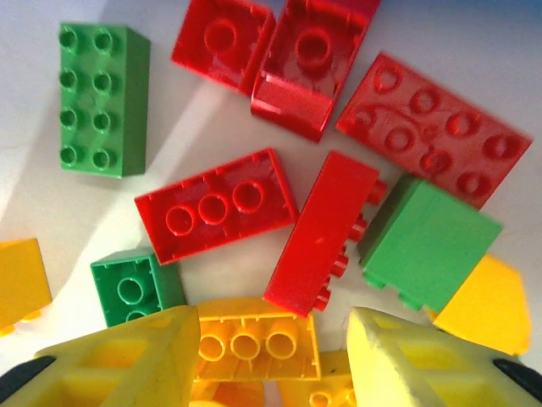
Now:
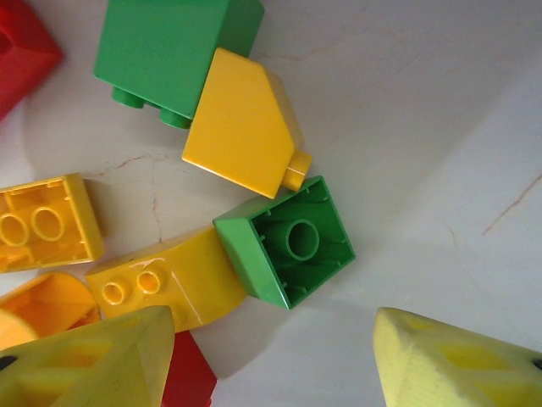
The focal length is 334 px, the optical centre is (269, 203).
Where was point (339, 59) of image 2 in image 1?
[525, 242]
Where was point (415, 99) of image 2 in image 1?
out of view
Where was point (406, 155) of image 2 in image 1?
out of view
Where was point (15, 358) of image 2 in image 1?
on the gripper
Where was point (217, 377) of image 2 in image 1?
out of view
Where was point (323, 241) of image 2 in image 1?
hidden
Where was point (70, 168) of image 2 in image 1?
hidden
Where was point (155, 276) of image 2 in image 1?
hidden
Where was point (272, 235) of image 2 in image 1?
hidden
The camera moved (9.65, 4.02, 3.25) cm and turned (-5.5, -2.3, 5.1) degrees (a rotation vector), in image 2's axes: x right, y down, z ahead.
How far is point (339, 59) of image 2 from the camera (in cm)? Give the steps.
Same point in image 1: (525, 242)
Lens distortion: small
With the camera's turn undone = (525, 242) rotated by (5.5, 2.3, -5.1) degrees = (547, 186)
Disparity in x = 547 - 339 = 208 px
Pixels from centre = 547 - 269 = 278 px
Depth = (focal length * move right - pixels from centre * move ahead) / disparity = (334 * 9.65 - 278 * 3.25) / 208 = (3223.1 - 903.5) / 208 = 2319.6 / 208 = 11.2 cm
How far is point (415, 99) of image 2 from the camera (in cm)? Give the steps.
Same point in image 1: out of view, so can't triangulate
Estimated depth: about 10.7 cm
